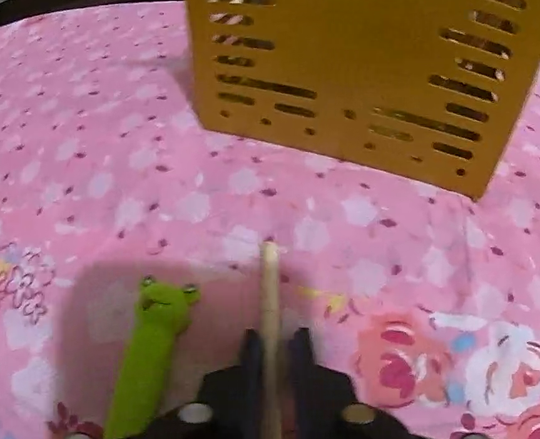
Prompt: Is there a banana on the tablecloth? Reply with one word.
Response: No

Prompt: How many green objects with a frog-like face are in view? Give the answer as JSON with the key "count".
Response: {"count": 1}

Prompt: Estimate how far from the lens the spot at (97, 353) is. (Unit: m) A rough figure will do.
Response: 0.12 m

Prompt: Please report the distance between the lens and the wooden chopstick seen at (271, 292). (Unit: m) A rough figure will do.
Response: 0.13 m

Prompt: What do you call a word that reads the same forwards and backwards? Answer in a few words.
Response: A palindrome

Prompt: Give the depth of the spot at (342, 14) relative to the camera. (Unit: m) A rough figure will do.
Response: 0.13 m

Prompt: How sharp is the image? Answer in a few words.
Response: Somewhat soft and blurry

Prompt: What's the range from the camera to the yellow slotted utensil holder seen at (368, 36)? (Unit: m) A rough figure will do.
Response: 0.14 m

